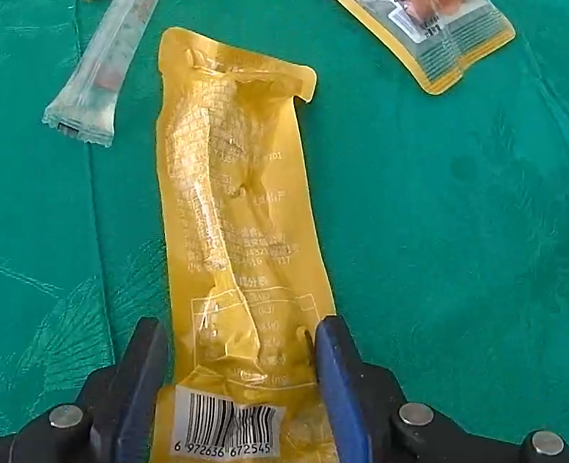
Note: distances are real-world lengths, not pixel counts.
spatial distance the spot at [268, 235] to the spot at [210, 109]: 1.8 inches
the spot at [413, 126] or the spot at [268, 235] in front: The spot at [268, 235]
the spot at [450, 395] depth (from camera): 5.4 inches
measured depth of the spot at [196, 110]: 5.6 inches
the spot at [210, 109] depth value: 5.6 inches
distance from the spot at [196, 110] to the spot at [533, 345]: 5.8 inches
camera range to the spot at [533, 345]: 5.8 inches
